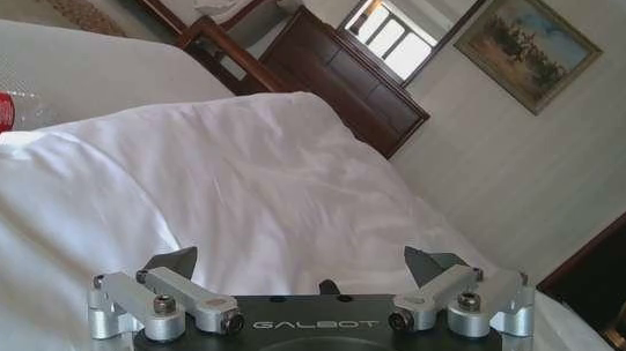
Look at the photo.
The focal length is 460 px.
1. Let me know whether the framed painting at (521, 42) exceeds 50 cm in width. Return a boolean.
True
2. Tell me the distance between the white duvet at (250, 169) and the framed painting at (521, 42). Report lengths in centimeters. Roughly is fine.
336 cm
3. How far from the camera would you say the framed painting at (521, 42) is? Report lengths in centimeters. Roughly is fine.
331 cm
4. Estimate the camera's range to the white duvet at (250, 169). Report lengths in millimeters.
605 mm
